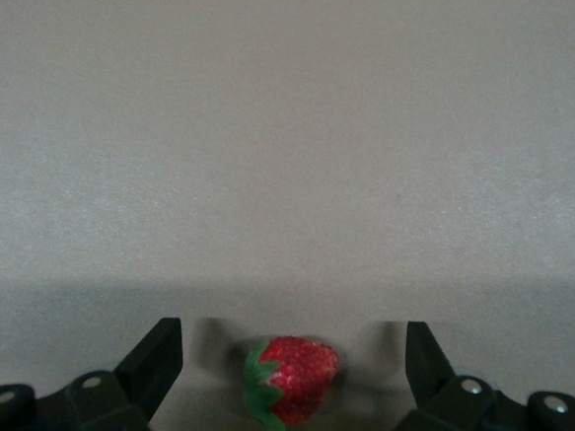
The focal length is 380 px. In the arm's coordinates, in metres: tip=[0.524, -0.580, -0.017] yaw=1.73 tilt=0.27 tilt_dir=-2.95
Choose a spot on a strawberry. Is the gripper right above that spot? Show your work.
Strawberry: at (290, 372)
Where the gripper would land: (294, 343)
Offset right in the picture ~ 0.001 m
Offset up in the picture ~ -0.006 m
Picture right, in the arm's axes = (cos(yaw), sin(yaw)) = (cos(1.73), sin(1.73)) = (-0.159, 0.987)
Picture up, in the arm's axes = (-sin(yaw), cos(yaw)) = (-0.987, -0.159)
Move = offset right * picture right + offset up * picture up = 0.001 * (-0.159, 0.987) + (-0.006) * (-0.987, -0.159) = (0.006, 0.002) m
Target = tip + move = (0.524, -0.580) + (0.006, 0.002) = (0.530, -0.578) m
Length of the move = sqrt(0.006**2 + 0.002**2) = 0.006 m
Lined up (within 0.02 m)? 0.006 < 0.02, so yes
